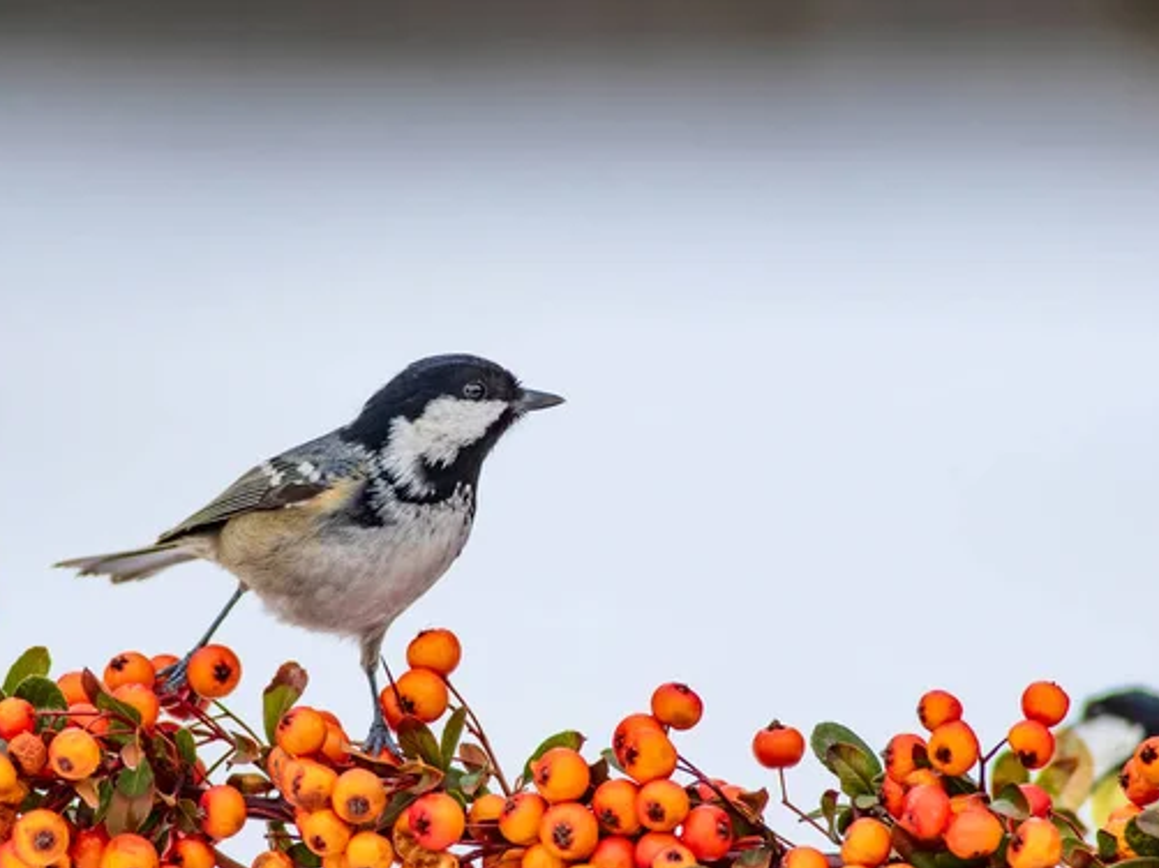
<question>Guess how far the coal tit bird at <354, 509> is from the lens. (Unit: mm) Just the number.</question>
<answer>533</answer>
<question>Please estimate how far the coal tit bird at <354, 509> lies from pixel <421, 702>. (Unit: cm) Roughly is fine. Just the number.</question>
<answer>13</answer>
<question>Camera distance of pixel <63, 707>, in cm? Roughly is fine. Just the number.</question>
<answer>39</answer>
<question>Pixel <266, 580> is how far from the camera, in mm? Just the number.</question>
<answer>531</answer>
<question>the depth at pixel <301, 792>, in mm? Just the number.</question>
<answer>382</answer>
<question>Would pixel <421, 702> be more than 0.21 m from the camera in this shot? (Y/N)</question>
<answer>Y</answer>
